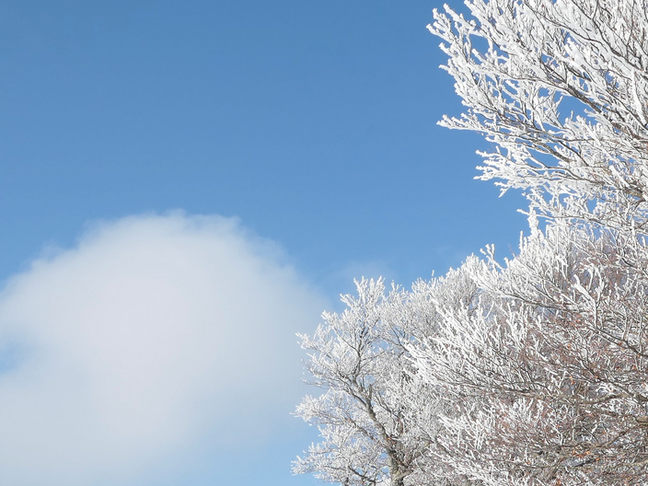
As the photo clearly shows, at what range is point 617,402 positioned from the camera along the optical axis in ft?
31.5

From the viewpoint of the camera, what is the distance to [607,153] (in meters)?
7.74

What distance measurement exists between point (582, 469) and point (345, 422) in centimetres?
1457

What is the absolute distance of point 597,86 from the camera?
7380 millimetres

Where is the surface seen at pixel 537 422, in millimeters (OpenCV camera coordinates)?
(2761, 2316, 9794)

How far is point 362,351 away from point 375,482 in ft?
13.2

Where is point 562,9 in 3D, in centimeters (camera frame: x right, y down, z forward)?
(230, -222, 743)

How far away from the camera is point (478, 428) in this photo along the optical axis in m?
11.3

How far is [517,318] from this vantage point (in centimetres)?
1104

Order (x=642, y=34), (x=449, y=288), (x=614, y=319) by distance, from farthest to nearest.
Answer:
1. (x=449, y=288)
2. (x=614, y=319)
3. (x=642, y=34)

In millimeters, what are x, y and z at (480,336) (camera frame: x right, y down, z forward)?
(2313, 1362, 11233)

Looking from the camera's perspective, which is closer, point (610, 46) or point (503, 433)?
point (610, 46)

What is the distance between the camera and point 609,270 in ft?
36.2

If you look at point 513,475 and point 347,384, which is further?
point 347,384

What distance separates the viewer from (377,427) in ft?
77.0

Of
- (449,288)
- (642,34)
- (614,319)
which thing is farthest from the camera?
(449,288)

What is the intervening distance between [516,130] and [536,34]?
101 centimetres

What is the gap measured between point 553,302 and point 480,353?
1380mm

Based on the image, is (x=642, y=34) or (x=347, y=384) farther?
(x=347, y=384)

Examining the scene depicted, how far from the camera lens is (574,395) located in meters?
9.62

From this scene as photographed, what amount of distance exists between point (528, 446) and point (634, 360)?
6.01 feet

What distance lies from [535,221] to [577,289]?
1972mm

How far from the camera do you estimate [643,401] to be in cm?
916
